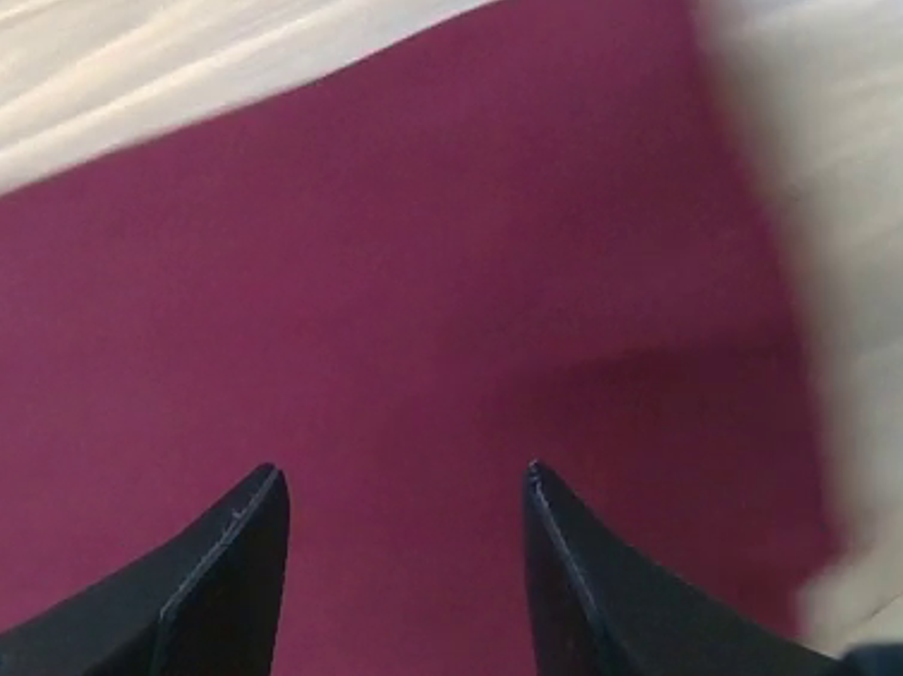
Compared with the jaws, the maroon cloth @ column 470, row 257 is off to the right.
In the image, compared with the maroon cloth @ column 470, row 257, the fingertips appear lower.
